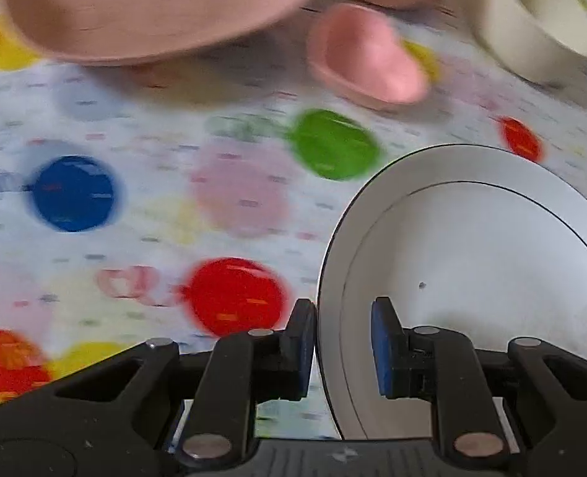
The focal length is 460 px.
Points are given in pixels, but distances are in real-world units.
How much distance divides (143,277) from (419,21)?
0.874ft

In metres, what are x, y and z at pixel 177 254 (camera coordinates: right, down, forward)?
(-0.053, 0.008, 0.206)

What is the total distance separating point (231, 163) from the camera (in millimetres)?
229

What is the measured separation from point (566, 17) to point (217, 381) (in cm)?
42.4

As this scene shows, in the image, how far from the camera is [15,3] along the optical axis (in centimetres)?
19.5

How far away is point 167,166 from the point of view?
0.218 meters

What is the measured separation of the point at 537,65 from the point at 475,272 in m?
0.215

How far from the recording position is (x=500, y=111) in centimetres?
30.8

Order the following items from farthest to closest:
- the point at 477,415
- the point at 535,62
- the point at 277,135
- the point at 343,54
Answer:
1. the point at 535,62
2. the point at 343,54
3. the point at 277,135
4. the point at 477,415

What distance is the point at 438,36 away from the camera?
31.3 cm

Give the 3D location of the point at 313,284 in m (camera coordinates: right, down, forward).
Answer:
(0.009, 0.022, 0.220)

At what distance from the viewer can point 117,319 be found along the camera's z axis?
0.189 metres

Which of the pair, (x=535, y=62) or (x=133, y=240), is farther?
(x=535, y=62)

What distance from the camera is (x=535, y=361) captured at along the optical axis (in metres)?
0.082

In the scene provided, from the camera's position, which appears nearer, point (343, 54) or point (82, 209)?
point (82, 209)

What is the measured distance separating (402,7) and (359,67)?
7.5 centimetres

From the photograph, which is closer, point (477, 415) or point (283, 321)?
point (477, 415)

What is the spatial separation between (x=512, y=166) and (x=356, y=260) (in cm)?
9.7

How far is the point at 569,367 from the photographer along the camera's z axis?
3.15 inches

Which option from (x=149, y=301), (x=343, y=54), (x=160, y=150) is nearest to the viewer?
(x=149, y=301)

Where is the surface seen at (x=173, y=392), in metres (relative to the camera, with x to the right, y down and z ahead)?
(-0.025, 0.032, 0.091)

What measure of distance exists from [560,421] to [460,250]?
14.2 cm

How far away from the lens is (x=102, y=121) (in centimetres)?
21.4
